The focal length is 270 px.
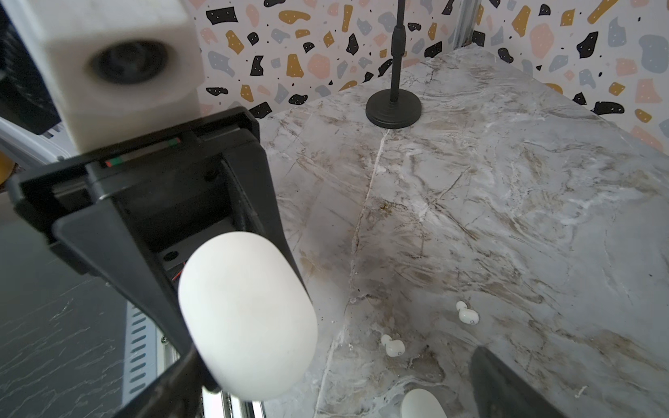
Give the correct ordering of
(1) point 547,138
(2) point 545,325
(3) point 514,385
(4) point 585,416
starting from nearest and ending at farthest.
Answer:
(3) point 514,385 < (4) point 585,416 < (2) point 545,325 < (1) point 547,138

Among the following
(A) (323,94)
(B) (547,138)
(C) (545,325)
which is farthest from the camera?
(A) (323,94)

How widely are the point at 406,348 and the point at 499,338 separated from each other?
0.348 feet

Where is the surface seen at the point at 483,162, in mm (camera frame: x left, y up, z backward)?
(-258, 75, -469)

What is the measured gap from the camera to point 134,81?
0.242 ft

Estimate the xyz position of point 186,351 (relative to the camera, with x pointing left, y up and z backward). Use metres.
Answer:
(0.053, -0.048, -0.099)

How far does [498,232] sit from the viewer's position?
39.0cm

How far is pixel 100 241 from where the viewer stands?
0.099m

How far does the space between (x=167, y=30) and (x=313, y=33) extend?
24.80 inches

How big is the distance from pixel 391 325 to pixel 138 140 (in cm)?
30.9

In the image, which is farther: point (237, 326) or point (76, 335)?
point (76, 335)

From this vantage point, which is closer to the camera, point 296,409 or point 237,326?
point 237,326

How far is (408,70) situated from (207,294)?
0.699 meters

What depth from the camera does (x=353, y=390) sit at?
29.7 cm

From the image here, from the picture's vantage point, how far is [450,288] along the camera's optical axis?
35.1 centimetres

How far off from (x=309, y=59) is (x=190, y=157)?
59.5cm

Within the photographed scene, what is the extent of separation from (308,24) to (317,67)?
88 mm

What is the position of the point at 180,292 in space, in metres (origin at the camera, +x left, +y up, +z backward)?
(0.056, -0.029, -0.100)

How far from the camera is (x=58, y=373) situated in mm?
335

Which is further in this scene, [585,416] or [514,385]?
[585,416]

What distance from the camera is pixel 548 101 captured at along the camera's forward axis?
1.792 feet

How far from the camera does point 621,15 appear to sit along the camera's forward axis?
0.453 meters

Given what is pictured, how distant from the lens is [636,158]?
444mm
